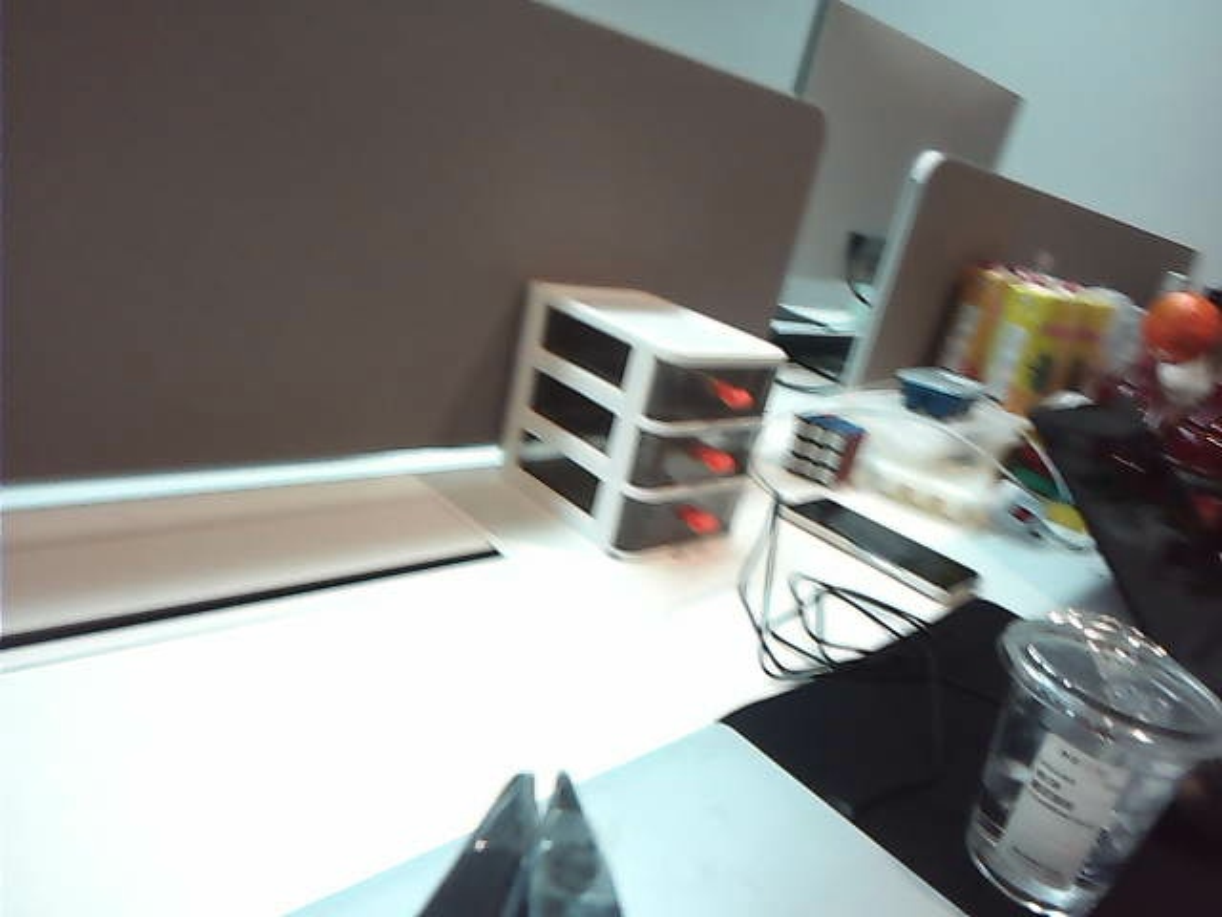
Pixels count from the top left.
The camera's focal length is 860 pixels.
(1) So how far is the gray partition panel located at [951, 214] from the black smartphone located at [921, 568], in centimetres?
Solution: 52.6 centimeters.
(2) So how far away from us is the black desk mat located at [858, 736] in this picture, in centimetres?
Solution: 47.0 centimeters.
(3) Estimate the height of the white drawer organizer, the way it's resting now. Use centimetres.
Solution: 15.5 centimeters.
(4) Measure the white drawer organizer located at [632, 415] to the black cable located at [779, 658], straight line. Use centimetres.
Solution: 18.4 centimeters.
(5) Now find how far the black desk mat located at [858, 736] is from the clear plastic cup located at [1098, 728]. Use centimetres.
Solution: 14.7 centimeters.
